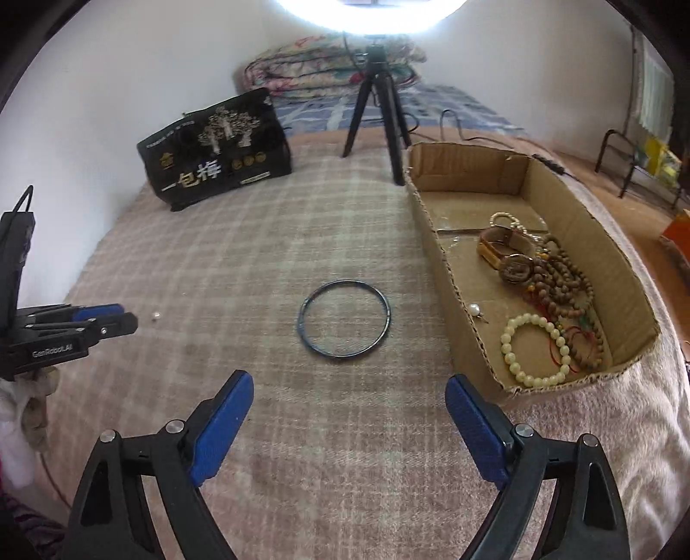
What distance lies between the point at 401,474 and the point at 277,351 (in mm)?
122

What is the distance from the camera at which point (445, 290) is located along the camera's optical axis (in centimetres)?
16.0

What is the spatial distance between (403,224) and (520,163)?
0.178 meters

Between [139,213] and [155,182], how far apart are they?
0.139 m

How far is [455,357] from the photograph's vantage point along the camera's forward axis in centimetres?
15.8

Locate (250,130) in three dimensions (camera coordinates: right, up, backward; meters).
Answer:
(-0.139, 0.245, -0.309)

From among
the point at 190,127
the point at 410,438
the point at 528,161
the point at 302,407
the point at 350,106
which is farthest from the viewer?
the point at 350,106

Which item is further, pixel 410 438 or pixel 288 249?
pixel 288 249

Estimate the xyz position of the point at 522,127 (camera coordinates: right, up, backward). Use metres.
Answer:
(1.163, 1.140, -1.186)

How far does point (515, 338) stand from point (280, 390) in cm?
17.3

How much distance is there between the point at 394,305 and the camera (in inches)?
8.01

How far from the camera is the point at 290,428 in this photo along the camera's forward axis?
155 mm

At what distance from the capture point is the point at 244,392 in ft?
0.334

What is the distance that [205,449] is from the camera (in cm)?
6.4

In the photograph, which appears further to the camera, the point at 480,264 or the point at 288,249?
the point at 288,249

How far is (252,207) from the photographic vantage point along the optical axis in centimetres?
32.2

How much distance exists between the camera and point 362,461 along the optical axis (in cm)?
13.9

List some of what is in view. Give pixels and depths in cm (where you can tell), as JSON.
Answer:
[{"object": "open brown cardboard box", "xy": [436, 241], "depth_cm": 15.2}, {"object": "pink plaid blanket", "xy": [259, 241], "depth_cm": 27.3}, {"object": "thin dark metal bangle", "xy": [344, 318]}]
